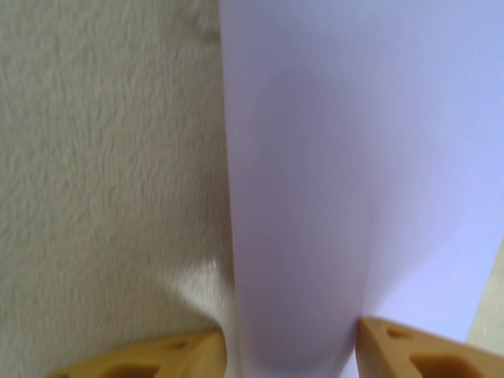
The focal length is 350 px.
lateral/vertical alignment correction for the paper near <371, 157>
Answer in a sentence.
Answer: You point straight at the paper near <371, 157> after moving 1.8 centimeters to the right and 5.0 centimeters up.
